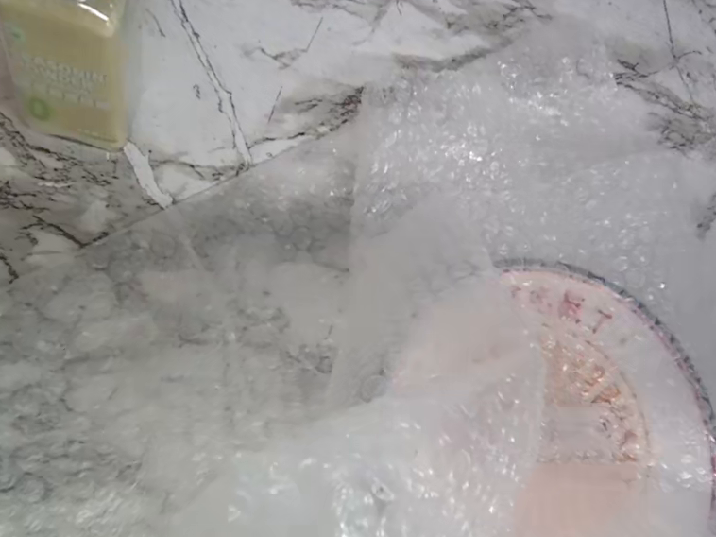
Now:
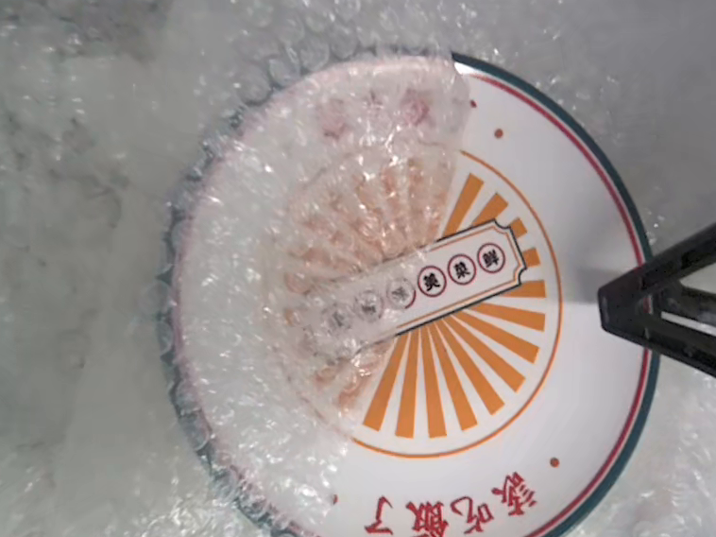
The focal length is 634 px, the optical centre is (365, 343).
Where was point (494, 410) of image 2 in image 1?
moved
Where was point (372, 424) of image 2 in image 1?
moved
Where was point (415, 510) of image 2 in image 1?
moved
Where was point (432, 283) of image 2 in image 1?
moved
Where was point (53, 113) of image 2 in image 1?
[264, 302]
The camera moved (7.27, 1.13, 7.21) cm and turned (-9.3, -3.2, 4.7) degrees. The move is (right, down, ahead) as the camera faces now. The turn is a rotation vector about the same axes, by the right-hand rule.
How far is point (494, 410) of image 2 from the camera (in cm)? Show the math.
Same point in image 1: it moved, so can't triangulate
Estimated depth ~ 24.1 cm
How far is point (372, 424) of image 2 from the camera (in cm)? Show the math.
Same point in image 1: it moved, so can't triangulate
Estimated depth ~ 23.2 cm
